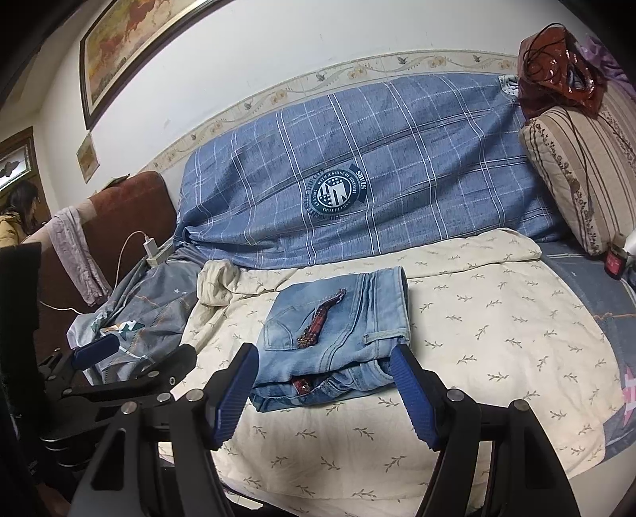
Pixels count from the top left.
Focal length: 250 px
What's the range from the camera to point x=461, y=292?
Approx. 35.8 centimeters.
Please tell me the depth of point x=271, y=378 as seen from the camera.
Approx. 27.4 centimeters.
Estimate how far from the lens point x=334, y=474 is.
Approx. 20.8 centimeters.
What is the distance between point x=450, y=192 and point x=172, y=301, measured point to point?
Approx. 70.6 centimeters.
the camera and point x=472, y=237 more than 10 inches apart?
Yes.
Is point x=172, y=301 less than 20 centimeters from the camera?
No.
